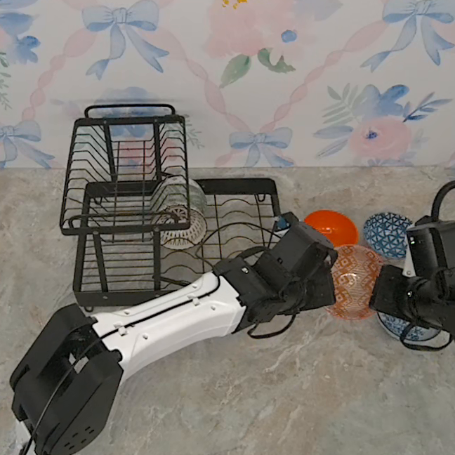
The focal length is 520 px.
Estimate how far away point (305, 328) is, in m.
0.977
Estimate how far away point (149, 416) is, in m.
0.878
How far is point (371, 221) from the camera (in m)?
1.071
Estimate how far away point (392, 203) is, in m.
1.175
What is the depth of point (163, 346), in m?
0.534
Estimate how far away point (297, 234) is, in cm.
64.6
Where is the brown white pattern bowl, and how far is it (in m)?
(182, 239), 1.085 m
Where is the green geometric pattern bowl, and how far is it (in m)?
(192, 194), 1.104 m
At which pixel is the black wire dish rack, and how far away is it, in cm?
(146, 228), 81.3 cm
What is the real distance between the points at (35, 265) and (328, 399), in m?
0.619
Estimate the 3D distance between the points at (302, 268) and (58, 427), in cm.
34.2
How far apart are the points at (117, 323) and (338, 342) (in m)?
0.574
